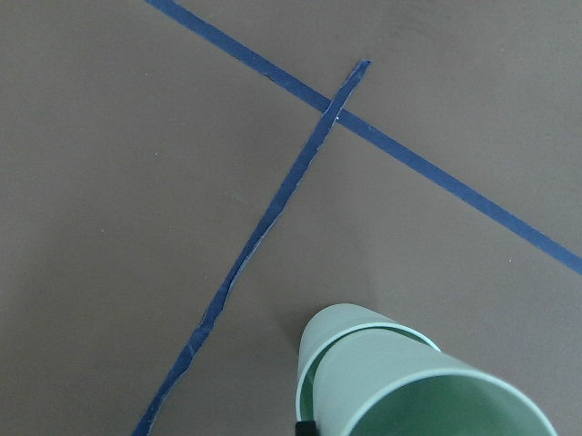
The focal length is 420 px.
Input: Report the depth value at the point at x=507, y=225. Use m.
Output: 0.286
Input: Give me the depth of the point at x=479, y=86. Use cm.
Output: 28.1
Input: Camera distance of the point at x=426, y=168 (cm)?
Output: 28.0
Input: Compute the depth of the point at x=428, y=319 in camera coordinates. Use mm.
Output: 285
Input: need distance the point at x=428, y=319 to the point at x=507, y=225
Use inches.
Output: 3.3
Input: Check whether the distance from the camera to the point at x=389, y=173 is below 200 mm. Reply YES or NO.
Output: NO
